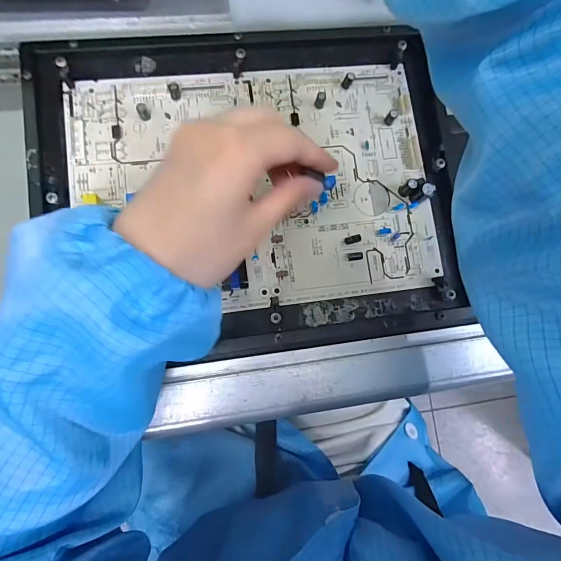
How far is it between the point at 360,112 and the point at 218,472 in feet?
1.28

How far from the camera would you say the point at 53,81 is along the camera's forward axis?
0.902 ft

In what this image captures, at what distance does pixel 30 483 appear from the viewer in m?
0.16

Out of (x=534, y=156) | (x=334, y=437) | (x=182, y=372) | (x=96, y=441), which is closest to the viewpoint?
(x=534, y=156)

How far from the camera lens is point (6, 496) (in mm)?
161

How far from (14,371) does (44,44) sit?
0.27 m

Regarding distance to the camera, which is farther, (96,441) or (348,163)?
(348,163)

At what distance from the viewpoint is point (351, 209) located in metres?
0.30

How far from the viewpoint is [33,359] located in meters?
0.14

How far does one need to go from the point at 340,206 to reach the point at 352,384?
0.14m

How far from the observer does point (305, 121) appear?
30.3 cm

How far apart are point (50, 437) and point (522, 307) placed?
222mm

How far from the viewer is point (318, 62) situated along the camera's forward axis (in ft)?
1.04

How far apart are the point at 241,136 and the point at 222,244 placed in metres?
0.05

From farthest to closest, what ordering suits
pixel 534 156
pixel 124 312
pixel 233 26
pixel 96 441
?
pixel 233 26, pixel 96 441, pixel 534 156, pixel 124 312

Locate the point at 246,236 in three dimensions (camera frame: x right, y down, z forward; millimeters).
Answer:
(-17, -22, 178)

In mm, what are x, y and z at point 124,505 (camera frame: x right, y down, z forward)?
(-104, 149, 235)

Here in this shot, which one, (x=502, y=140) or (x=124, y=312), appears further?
(x=502, y=140)

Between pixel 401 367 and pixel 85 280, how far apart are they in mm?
228

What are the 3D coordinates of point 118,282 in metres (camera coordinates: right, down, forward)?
(-0.062, 0.001, 0.136)

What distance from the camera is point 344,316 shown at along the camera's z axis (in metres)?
0.28

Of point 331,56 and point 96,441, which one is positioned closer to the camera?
point 96,441

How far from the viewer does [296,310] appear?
0.28 m
